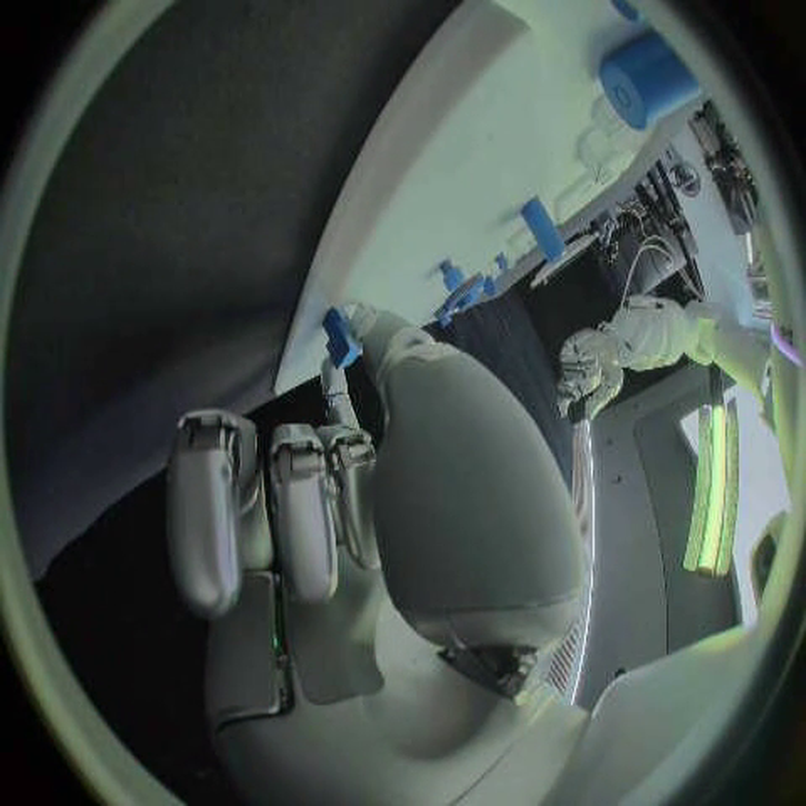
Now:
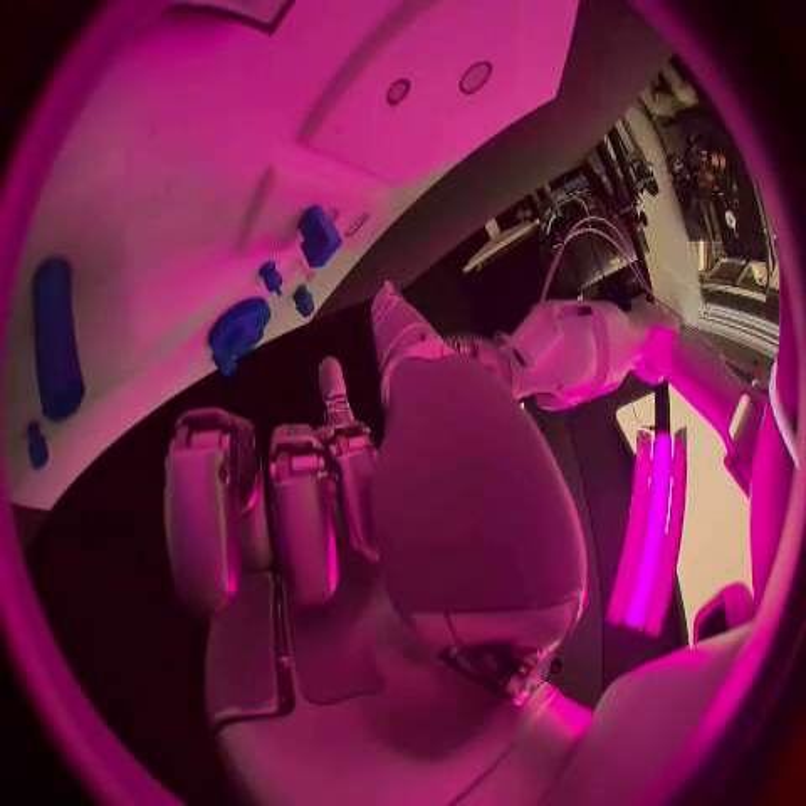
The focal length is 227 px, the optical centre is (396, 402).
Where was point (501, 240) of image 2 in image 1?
[565, 255]
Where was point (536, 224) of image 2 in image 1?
[595, 236]
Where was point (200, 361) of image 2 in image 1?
[427, 314]
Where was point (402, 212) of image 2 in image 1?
hidden
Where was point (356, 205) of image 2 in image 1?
hidden
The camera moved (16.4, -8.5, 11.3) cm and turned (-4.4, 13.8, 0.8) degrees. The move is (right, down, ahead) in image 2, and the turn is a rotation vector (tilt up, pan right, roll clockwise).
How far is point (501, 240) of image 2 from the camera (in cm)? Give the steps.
Match in image 1: (565, 255)
Lens distortion: too large to triangulate
Depth by eye ≈ 117.8 cm
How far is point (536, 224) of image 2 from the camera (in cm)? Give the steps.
Match in image 1: (595, 236)
Lens distortion: too large to triangulate
Depth by eye ≈ 102.0 cm
